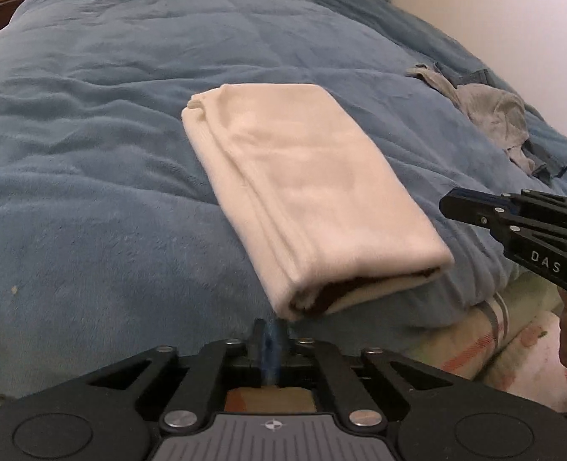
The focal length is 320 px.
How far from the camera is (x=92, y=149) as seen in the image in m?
0.218

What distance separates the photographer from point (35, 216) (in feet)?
0.443

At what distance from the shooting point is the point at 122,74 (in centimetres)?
31.1

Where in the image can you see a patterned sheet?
[498,331]

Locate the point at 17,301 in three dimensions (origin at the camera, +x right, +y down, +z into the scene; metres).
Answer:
(-0.126, 0.031, 0.105)

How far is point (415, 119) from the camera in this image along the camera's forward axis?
0.340m

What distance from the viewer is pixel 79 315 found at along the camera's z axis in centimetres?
12.1

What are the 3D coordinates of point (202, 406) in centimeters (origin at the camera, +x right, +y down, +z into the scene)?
(-1.8, 3.9, 6.0)

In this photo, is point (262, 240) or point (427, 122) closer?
point (262, 240)

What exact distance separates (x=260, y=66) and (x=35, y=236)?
33.3 cm

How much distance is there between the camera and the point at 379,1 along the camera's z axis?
105.3 centimetres

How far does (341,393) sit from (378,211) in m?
0.152

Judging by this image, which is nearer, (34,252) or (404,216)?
(34,252)

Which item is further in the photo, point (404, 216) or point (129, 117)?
point (129, 117)

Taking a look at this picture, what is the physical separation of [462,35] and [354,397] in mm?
1412

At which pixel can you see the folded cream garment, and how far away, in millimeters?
[308, 196], 190 millimeters

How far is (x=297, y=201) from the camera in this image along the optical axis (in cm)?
18.2

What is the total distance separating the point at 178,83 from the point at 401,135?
0.252 m

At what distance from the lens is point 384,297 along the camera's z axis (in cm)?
19.2
